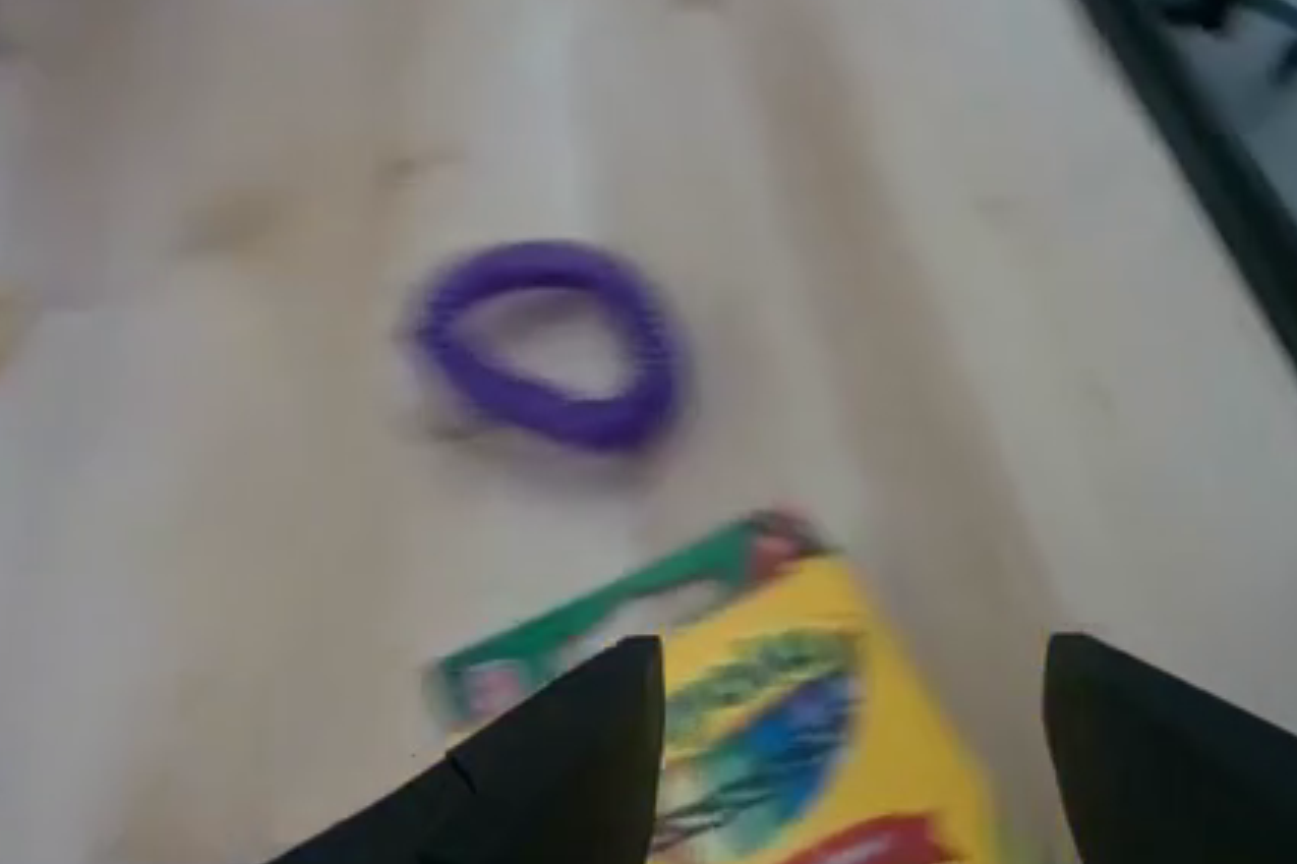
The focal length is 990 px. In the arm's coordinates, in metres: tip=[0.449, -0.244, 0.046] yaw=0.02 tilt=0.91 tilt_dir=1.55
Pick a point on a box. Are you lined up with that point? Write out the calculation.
Box: pixel (810, 810)
Spot straight below the gripper: (826, 788)
Gap right in the picture ≈ -0.002 m
Gap up in the picture ≈ -0.003 m
Picture right, in the arm's axes = (cos(yaw), sin(yaw)) = (cos(0.02), sin(0.02)) = (1.000, 0.020)
Picture up, in the arm's axes = (-sin(yaw), cos(yaw)) = (-0.020, 1.000)
Move = gap right × picture right + gap up × picture up = -0.002 × (1.000, 0.020) + (-0.003) × (-0.020, 1.000) = (-0.002, -0.003) m
New position = tip + move = (0.449, -0.244) + (-0.002, -0.003) = (0.447, -0.247) m
Distance to move = √((-0.002)² + (-0.003)²) = 0.004 m
Lined up (within 0.02 m)? 0.004 < 0.02, so yes
